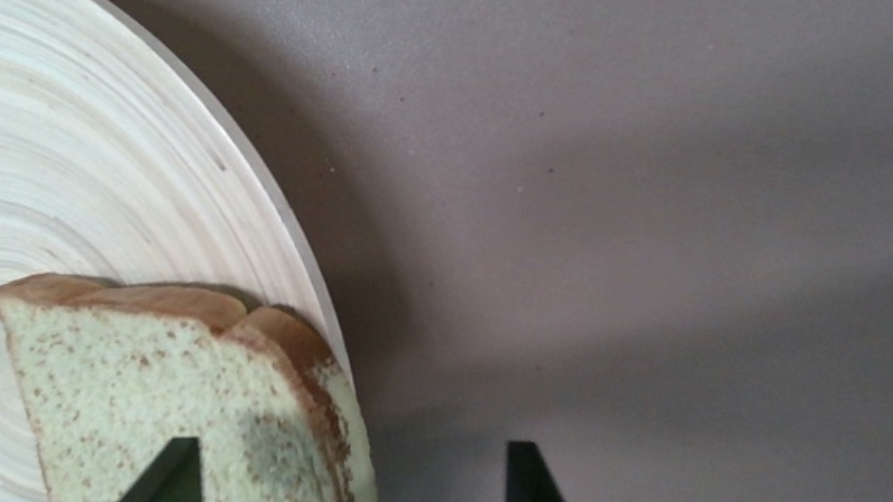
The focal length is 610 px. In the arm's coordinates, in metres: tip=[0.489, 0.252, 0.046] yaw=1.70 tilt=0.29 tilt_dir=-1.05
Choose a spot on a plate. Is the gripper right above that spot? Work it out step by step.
Plate: pixel (63, 148)
Where the gripper would land: (358, 460)
Error right in the image ~ -0.116 m
Error up in the image ~ 0.081 m
Image right, in the arm's axes = (cos(yaw), sin(yaw)) = (cos(1.70), sin(1.70)) = (-0.129, 0.992)
Image up, in the arm's axes = (-sin(yaw), cos(yaw)) = (-0.992, -0.129)
Move = error right * image right + error up * image up = -0.116 * (-0.129, 0.992) + 0.081 * (-0.992, -0.129) = (-0.065, -0.126) m
Target = tip + move = (0.489, 0.252) + (-0.065, -0.126) = (0.424, 0.126) m
Length of the move = sqrt((-0.065)**2 + (-0.126)**2) = 0.142 m
Lined up (within 0.02 m)? 0.142 >= 0.02, so no
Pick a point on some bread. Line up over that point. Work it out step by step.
Bread: pixel (125, 370)
Where the gripper would land: (358, 460)
Error right in the image ~ -0.076 m
Error up in the image ~ 0.016 m
Image right, in the arm's axes = (cos(yaw), sin(yaw)) = (cos(1.70), sin(1.70)) = (-0.129, 0.992)
Image up, in the arm's axes = (-sin(yaw), cos(yaw)) = (-0.992, -0.129)
Move = error right * image right + error up * image up = -0.076 * (-0.129, 0.992) + 0.016 * (-0.992, -0.129) = (-0.006, -0.077) m
Target = tip + move = (0.489, 0.252) + (-0.006, -0.077) = (0.483, 0.175) m
Length of the move = sqrt((-0.006)**2 + (-0.077)**2) = 0.077 m
Already lined up (within 0.02 m)? 0.077 >= 0.02, so no
